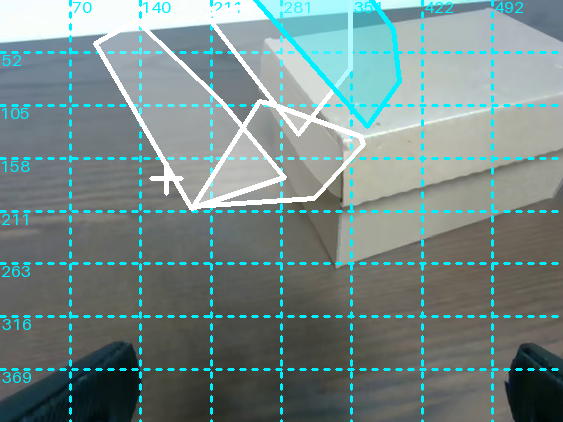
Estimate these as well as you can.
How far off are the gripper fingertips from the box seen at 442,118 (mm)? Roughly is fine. 156 millimeters, roughly.
